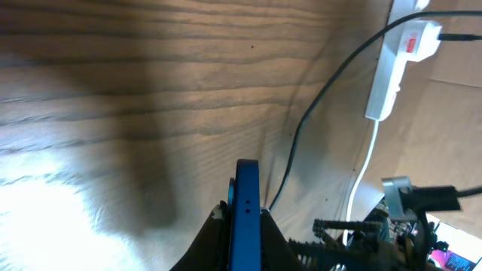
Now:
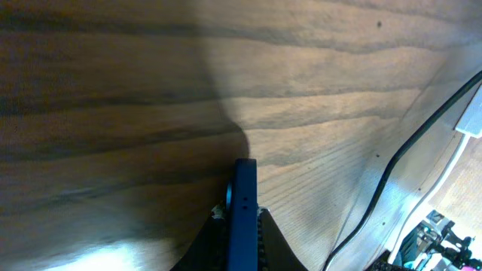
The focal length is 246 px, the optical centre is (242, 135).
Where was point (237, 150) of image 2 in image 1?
[172, 122]
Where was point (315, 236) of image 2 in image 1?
hidden
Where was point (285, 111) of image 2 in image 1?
[200, 98]
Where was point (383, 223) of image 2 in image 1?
[326, 200]
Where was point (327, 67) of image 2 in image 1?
[222, 72]
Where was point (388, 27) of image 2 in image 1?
[261, 47]
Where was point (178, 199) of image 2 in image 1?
[140, 151]
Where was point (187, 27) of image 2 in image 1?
[134, 57]
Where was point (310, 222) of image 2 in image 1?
hidden
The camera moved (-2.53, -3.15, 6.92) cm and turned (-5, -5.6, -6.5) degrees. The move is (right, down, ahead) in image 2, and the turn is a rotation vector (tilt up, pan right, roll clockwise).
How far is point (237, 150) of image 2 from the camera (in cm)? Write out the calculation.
In image 1: (172, 122)
Lens distortion: small
Corrected for the turn = (172, 122) rotated by (5, 5.6, 6.5) degrees = (200, 94)
Shift in y = 94 - 150 = -56 px
Pixels from centre = 94 - 135 = -41 px
Depth = (focal length * move down - pixels from centre * move ahead) / shift = (246 * (-3.15) - (-41) * 6.92) / (-56) = (-774.9 - (-283.72)) / (-56) = -491.18 / (-56) = 8.8 cm
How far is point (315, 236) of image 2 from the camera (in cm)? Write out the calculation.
In image 1: hidden, so can't triangulate
Depth by eye: about 18.9 cm
